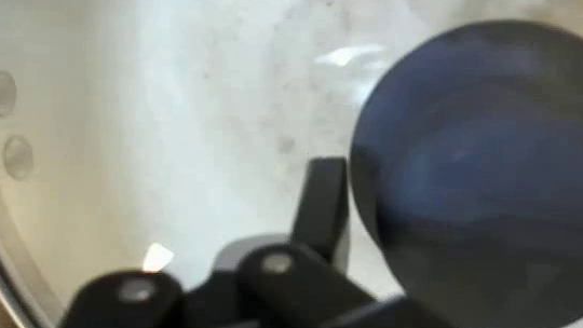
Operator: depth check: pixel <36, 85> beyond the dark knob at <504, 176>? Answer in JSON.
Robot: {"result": true}
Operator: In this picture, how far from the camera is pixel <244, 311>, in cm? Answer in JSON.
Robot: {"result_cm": 11.7}
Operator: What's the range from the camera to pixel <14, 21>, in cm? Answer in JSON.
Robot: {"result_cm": 22.1}
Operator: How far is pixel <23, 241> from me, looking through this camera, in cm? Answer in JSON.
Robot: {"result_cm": 23.2}
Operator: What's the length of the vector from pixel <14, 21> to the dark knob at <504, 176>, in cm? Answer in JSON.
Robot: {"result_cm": 14.0}
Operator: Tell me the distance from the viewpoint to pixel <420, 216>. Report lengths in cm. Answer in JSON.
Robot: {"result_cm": 15.6}
